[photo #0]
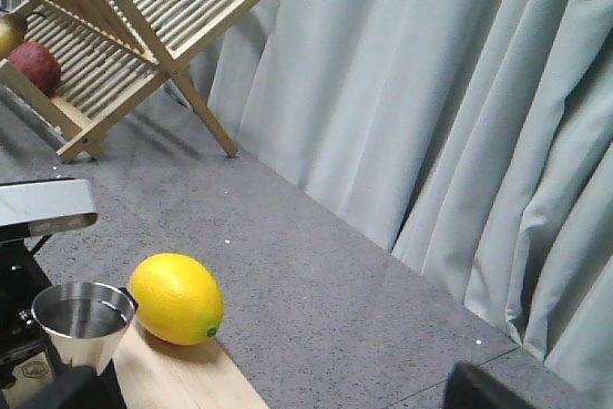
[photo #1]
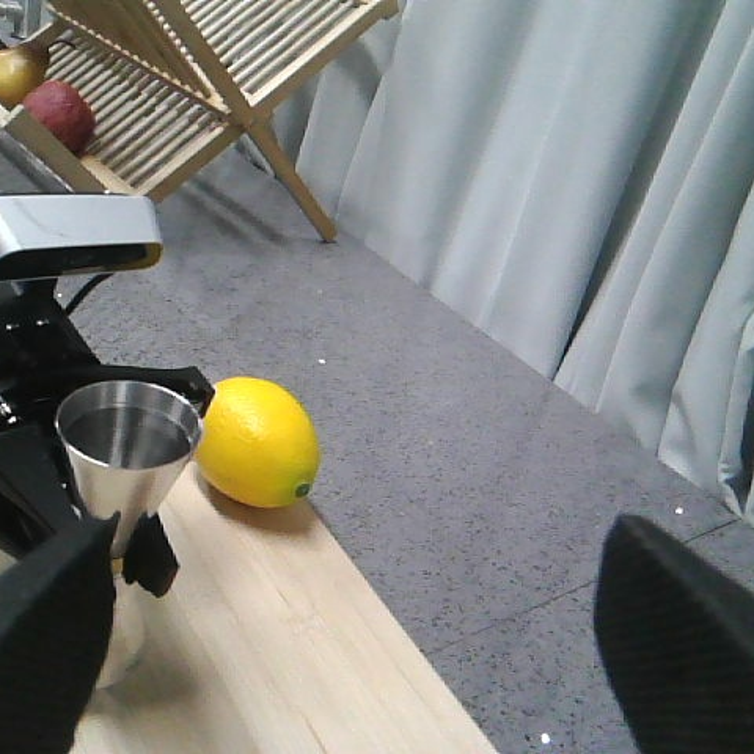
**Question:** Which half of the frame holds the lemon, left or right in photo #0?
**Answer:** Left.

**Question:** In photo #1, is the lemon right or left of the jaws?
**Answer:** Left.

